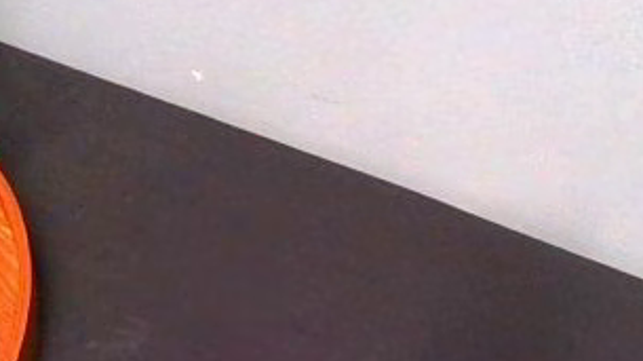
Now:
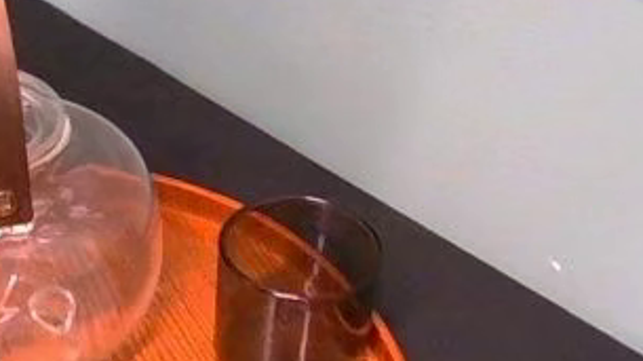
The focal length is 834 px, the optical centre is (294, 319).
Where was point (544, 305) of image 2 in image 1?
[186, 114]
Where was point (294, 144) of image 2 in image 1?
out of view
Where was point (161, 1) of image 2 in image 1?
out of view
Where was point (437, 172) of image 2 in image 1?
out of view
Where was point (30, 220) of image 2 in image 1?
out of view
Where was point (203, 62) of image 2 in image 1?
out of view
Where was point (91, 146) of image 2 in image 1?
out of view
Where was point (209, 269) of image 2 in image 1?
out of view
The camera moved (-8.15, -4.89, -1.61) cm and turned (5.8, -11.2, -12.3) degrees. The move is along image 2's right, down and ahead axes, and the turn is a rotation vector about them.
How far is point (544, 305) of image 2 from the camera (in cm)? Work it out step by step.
Same point in image 1: (186, 114)
Lens distortion: small
With the camera's turn undone = (186, 114) rotated by (-5.8, 11.2, 12.3) degrees = (385, 201)
Shift in x = 385 - 544 = -159 px
Pixels from centre = 385 - 294 = 91 px
Depth = (focal length · move right - pixels from centre · move ahead) / shift = (834 · (-8.15) - 91 · (-1.61)) / (-159) = (-6797.1 - (-146.51)) / (-159) = -6650.59 / (-159) = 41.8 cm
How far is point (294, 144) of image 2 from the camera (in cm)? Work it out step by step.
Same point in image 1: out of view, so can't triangulate
Estimated depth ≈ 51.8 cm
